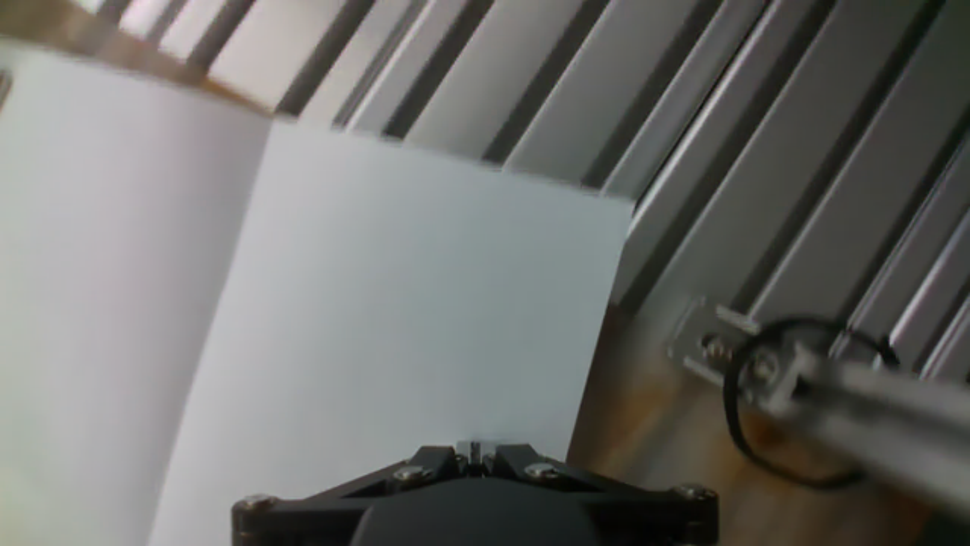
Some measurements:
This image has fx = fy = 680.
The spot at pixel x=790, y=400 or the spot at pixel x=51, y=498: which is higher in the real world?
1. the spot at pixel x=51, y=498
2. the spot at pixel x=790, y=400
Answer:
2
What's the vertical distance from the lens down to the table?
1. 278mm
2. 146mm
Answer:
1
